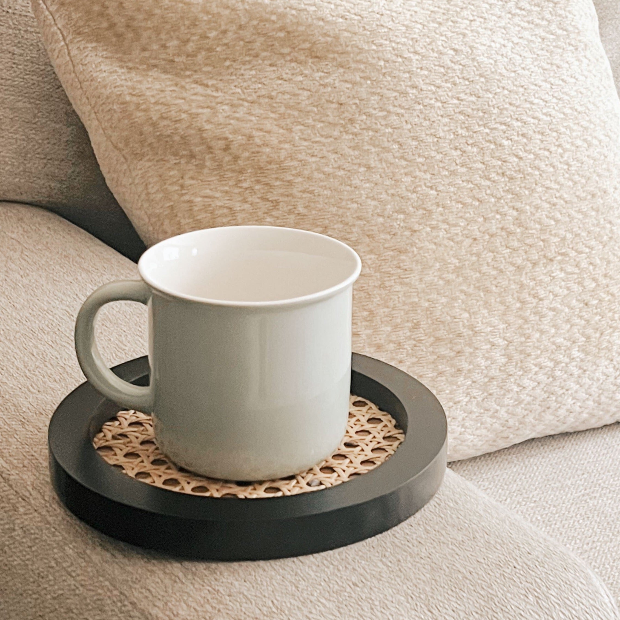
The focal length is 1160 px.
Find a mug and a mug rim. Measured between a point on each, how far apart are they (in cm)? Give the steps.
Mug: at (238, 347), depth ≈ 48.2 cm
Mug rim: at (253, 304), depth ≈ 47.3 cm
Difference in the image plane ≈ 1.9 cm
Depth difference = 48.2 - 47.3 = 0.9 cm
Distance = √(difference in the image plane² + depth difference²) = √(1.9² + 0.9²) = 2.1 cm
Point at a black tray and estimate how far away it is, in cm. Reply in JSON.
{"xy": [262, 514], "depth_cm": 48.0}
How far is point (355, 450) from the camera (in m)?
0.54
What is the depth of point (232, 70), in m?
0.68
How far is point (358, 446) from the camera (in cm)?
54.5
